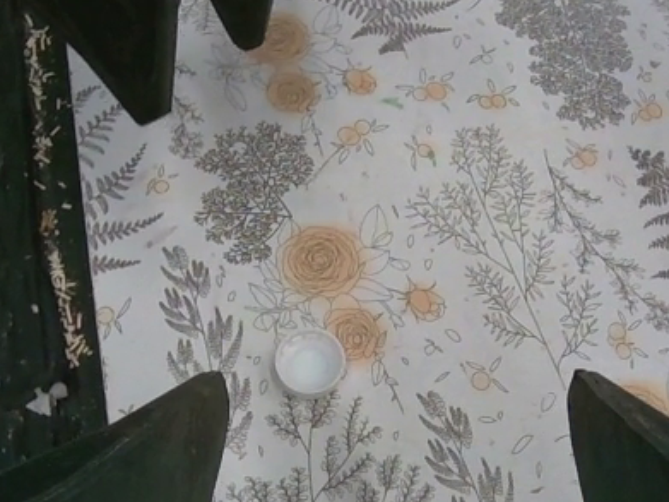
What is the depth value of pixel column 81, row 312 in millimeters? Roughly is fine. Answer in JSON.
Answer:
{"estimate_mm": 334}
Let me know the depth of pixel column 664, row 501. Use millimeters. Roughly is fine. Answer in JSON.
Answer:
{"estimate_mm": 89}
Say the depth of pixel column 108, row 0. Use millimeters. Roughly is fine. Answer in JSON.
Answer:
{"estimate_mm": 210}
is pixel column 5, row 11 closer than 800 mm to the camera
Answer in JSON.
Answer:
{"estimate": true}
